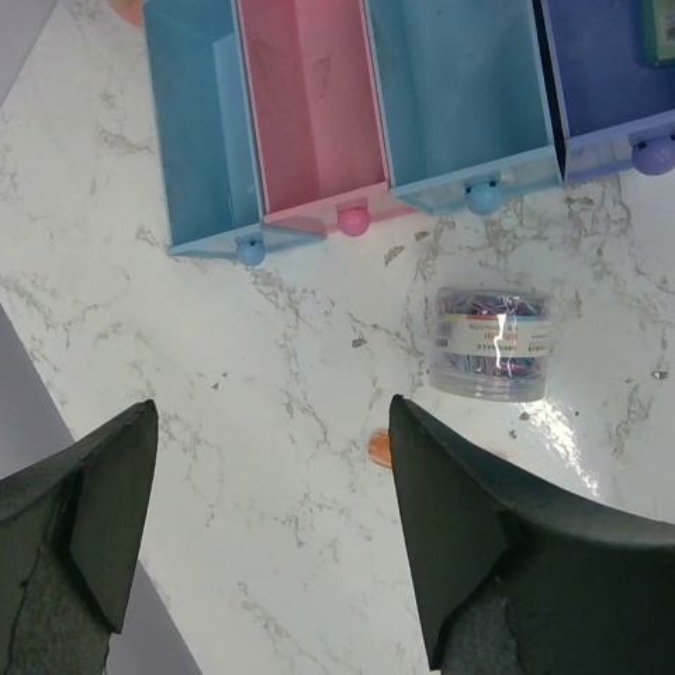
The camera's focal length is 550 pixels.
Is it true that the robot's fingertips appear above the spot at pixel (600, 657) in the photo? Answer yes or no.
Yes
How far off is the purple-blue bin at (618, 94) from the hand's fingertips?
Around 262 mm
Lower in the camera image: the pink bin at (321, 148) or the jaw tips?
The jaw tips
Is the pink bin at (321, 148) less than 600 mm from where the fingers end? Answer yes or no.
Yes
